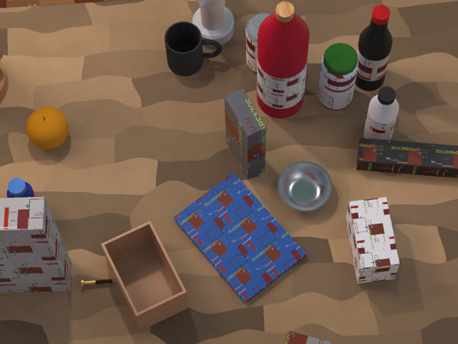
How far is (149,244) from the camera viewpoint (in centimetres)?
207.5

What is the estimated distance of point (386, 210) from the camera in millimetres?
2011

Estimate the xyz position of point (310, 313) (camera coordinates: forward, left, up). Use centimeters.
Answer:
(202.2, -14.1, -24.5)

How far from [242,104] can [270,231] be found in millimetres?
241

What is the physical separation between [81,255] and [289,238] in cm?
37.1

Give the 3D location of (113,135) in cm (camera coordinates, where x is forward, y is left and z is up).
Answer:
(216.8, 21.5, 6.9)

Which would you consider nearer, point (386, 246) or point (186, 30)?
point (386, 246)

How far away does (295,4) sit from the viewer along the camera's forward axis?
89.63 inches

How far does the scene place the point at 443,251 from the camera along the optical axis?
206.5 cm

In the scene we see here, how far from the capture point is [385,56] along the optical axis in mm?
2087

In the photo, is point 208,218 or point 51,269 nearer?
point 51,269

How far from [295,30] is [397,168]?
0.34m

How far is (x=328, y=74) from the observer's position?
6.776ft

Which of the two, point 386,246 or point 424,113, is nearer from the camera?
point 386,246

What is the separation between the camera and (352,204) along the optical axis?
6.616 ft

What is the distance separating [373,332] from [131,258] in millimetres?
444

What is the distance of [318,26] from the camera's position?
2.25 metres
